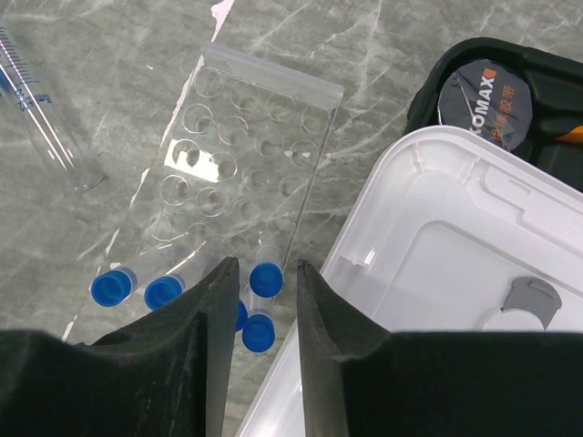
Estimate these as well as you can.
fingertips to the white lid at (465, 223) under 270 millimetres? Return a boolean.
true

Say how far the tool tip is from the blue-capped test tube at (267, 270). Roughly is fine.
2 millimetres

